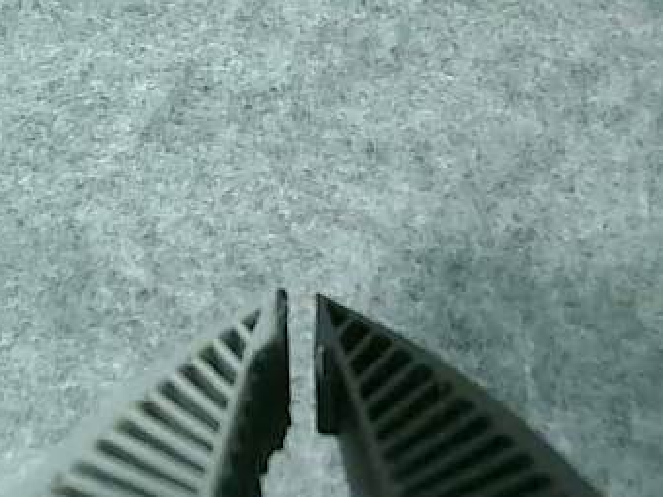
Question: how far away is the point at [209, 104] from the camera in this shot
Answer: ~18.5cm.

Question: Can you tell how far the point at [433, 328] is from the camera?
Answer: ~16.6cm.

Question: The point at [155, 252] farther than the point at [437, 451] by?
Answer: ~8.5cm.

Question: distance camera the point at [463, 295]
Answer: ~16.7cm.

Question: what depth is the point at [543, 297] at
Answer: ~16.4cm.

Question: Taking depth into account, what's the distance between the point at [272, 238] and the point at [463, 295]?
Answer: ~3.9cm.

